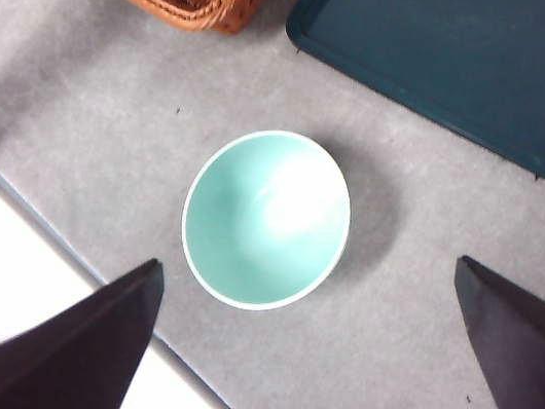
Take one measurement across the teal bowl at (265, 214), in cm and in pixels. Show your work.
Actual size ~ 12.0 cm
Opposite edges: (265, 132), (265, 308)
Size in pixels = 308 - 132 = 176 px
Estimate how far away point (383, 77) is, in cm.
37.2
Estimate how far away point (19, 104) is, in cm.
48.7
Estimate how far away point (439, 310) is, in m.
0.313
